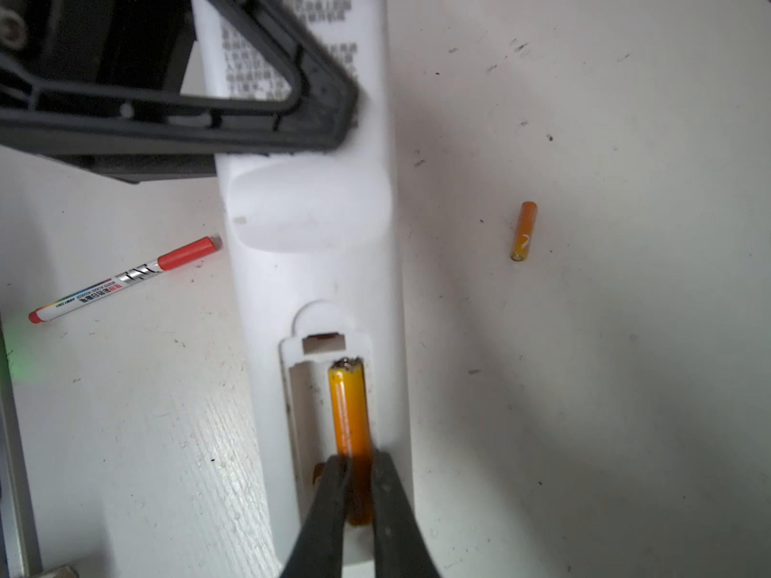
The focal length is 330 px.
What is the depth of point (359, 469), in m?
0.091
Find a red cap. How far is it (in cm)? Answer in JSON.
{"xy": [188, 254], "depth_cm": 24.6}
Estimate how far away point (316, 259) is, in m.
0.085
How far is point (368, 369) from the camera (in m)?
0.091
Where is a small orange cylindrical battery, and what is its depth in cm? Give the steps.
Position in the image: (349, 415)
Edges: (344, 358), (362, 525)
Span in the image = √((362 - 344)² + (525 - 358)²) = 168 px
Actual span ≈ 4.5 cm
Depth = focal length × actual span / span in the image = 330 × 4.5 / 168 = 8.8 cm
